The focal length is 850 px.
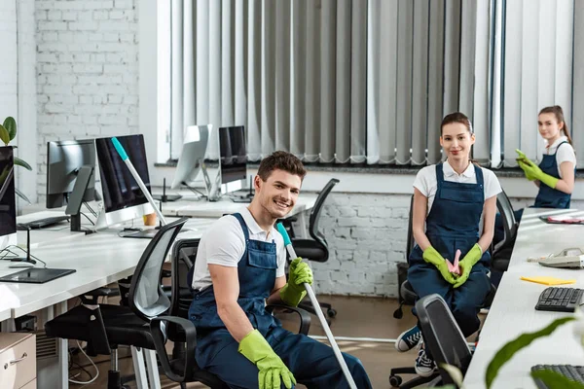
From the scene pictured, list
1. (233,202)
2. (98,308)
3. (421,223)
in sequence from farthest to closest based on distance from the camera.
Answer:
(233,202) > (421,223) > (98,308)

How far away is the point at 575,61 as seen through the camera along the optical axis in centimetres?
560

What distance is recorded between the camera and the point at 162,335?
278cm

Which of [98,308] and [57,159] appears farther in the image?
[57,159]

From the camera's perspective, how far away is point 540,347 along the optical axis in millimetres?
2145

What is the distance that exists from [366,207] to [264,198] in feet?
10.8

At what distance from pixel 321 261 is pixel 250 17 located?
196cm

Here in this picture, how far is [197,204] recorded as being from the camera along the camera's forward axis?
539cm

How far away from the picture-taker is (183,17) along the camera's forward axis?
6223mm

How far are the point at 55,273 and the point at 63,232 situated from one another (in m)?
1.19

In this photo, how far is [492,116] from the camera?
5.80 m

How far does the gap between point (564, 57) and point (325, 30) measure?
63.6 inches

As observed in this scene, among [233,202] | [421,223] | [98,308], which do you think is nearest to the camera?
[98,308]

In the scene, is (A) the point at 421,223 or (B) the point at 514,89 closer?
(A) the point at 421,223

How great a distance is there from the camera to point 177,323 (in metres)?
2.65

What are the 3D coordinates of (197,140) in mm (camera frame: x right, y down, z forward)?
(-622, -354, 5590)

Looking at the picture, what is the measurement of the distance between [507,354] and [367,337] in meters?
4.01

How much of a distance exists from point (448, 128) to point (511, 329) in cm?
161

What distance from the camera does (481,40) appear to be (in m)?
5.72

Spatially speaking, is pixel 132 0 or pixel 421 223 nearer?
pixel 421 223

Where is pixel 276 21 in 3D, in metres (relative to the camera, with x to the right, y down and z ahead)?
(-0.11, -1.22, 6.04)

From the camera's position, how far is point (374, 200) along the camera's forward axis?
19.6ft

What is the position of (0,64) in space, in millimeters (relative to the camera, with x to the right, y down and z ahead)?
(-2026, -903, 5926)
